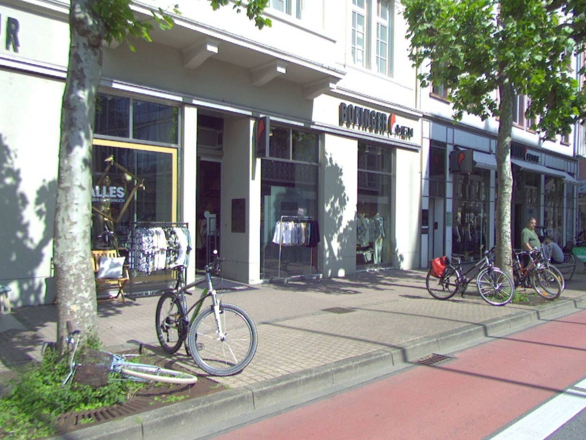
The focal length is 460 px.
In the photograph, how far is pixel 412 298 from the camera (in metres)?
9.37

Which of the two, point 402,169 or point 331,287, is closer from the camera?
point 331,287

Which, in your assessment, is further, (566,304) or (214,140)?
(214,140)

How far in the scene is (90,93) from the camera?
3955mm

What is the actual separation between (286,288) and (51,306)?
15.8ft

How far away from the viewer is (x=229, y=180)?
450 inches

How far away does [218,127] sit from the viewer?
38.5ft

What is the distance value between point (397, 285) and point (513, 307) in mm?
3351

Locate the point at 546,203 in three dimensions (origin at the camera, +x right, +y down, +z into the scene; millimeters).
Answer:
(15091, -955, 27929)

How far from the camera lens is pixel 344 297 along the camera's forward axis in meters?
9.19

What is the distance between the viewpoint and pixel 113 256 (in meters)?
8.38

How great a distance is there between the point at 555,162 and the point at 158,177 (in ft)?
71.8

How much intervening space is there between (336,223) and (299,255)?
1.46 metres

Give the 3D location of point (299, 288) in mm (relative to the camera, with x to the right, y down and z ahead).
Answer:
(151, 1482, 10374)

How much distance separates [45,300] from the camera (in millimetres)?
7731

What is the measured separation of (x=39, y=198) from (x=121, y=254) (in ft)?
6.45

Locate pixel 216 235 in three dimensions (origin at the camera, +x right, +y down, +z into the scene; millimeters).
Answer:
(-2035, 389, 12032)

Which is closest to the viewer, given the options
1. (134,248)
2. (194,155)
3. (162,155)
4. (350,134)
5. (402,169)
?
(134,248)

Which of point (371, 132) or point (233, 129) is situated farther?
point (371, 132)

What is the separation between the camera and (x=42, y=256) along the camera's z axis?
7704 millimetres

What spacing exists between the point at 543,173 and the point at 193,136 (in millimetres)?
19066

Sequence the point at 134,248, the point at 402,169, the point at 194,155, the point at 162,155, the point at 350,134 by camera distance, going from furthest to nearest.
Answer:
the point at 402,169
the point at 350,134
the point at 194,155
the point at 162,155
the point at 134,248

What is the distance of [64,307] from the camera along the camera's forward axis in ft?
24.8
